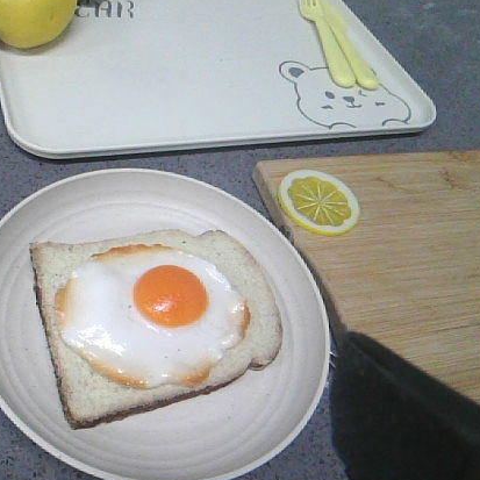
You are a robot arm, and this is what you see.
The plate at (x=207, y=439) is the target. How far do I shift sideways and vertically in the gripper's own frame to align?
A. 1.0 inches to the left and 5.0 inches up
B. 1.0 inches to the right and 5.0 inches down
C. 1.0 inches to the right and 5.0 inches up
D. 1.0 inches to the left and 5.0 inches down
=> B
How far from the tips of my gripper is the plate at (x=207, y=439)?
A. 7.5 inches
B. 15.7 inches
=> A
